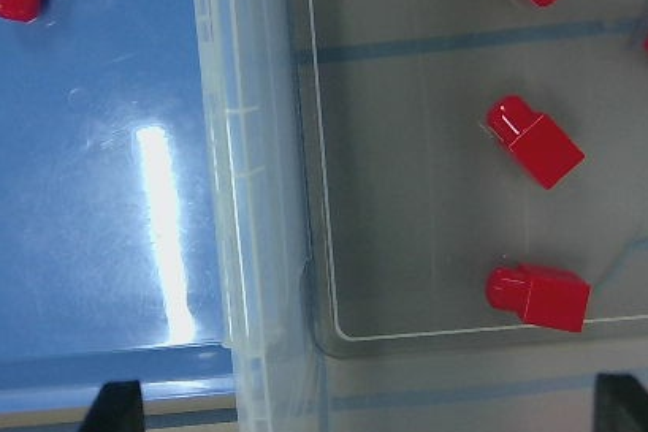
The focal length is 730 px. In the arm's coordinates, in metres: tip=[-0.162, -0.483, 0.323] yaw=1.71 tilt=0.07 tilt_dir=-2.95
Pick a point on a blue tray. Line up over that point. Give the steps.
Blue tray: at (37, 151)
Spot straight below the gripper: (331, 195)
Offset right in the image: about -0.195 m
Offset up in the image: about 0.032 m
Image right, in the arm's axes = (cos(yaw), sin(yaw)) = (cos(1.71), sin(1.71)) = (-0.139, 0.990)
Image up, in the arm's axes = (-sin(yaw), cos(yaw)) = (-0.990, -0.139)
Move = offset right * image right + offset up * image up = -0.195 * (-0.139, 0.990) + 0.032 * (-0.990, -0.139) = (-0.005, -0.197) m
New position = tip + move = (-0.162, -0.483) + (-0.005, -0.197) = (-0.167, -0.680) m
Length of the move = sqrt((-0.005)^2 + (-0.197)^2) = 0.197 m
Lined up already (within 0.02 m)? 0.197 >= 0.02, so no
